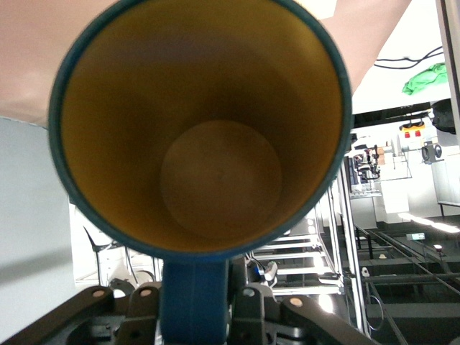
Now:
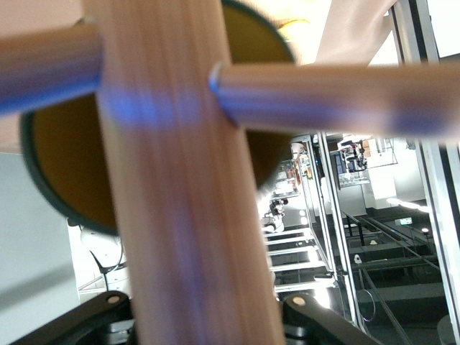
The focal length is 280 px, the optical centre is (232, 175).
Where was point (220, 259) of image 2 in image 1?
out of view
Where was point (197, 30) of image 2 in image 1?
out of view
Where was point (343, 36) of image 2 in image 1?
out of view
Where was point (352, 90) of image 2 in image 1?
out of view
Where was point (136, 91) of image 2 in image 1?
out of view
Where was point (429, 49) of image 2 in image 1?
out of view
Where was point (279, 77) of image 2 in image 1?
out of view
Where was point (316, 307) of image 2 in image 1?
on the gripper
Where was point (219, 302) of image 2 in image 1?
out of view
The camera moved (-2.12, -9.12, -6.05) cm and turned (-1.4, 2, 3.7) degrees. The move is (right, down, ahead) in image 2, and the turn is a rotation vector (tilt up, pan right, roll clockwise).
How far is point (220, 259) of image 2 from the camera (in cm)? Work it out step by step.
In image 1: out of view, so can't triangulate
Estimated depth: about 7.2 cm
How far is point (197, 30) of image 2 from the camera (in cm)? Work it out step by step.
In image 1: out of view, so can't triangulate
Estimated depth: about 7.2 cm
